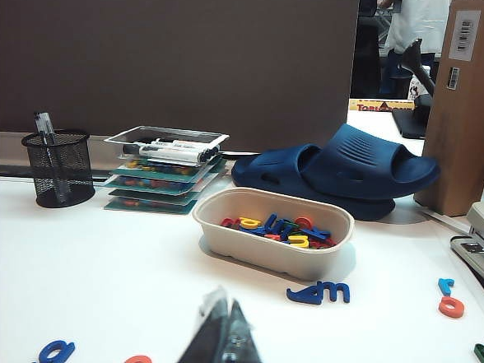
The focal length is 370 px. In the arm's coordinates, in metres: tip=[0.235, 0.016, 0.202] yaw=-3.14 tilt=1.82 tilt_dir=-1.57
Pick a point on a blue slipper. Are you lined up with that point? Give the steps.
Blue slipper: at (365, 165)
Going straight down, the gripper lands: below the image
Gap right in the image ≈ 0.142 m
Gap up in the image ≈ 0.413 m
Image right, in the arm's axes = (cos(yaw), sin(yaw)) = (cos(-3.14), sin(-3.14)) = (-1.000, -0.002)
Image up, in the arm's axes = (-sin(yaw), cos(yaw)) = (0.002, -1.000)
Move = gap right × image right + gap up × image up = 0.142 × (-1.000, -0.002) + 0.413 × (0.002, -1.000) = (-0.141, -0.413) m
Target = tip + move = (0.235, 0.016) + (-0.141, -0.413) = (0.094, -0.397) m
Length of the move = √((-0.141)² + (-0.413)²) = 0.436 m
Lined up (within 0.02 m)? 0.436 ≥ 0.02, so no
